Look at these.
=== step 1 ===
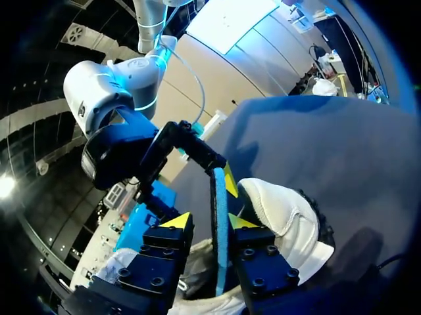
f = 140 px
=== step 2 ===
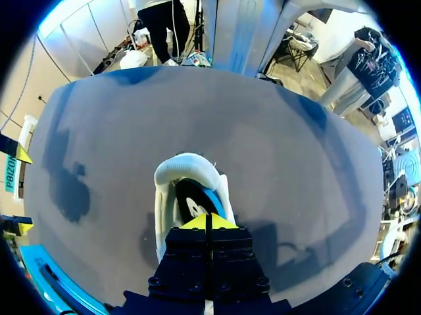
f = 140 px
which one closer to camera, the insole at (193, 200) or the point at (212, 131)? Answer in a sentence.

Pretty sure it's the insole at (193, 200).

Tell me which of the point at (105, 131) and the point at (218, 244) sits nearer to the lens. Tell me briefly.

Closer: the point at (218, 244)

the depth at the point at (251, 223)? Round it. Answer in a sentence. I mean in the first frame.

I'd say 9 cm.

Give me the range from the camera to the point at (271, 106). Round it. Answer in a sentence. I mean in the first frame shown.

The camera is 42 cm from the point at (271, 106).

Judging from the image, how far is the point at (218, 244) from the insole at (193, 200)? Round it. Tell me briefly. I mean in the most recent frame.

Best guess: 5 cm.

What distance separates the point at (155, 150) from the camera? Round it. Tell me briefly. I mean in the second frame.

Roughly 22 cm.

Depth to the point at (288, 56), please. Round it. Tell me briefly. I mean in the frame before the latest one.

148 cm or so.

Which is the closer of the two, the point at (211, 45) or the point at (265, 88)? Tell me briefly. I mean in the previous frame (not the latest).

The point at (211, 45), I think.

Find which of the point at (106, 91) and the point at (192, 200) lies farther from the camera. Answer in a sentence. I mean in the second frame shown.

The point at (106, 91) is deeper.

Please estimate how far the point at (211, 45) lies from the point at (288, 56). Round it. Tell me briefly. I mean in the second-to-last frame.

Somewhere around 125 cm.

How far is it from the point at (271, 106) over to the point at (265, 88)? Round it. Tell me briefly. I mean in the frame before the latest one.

Best guess: 168 cm.

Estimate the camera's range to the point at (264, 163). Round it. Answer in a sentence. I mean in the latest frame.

It's 22 cm away.

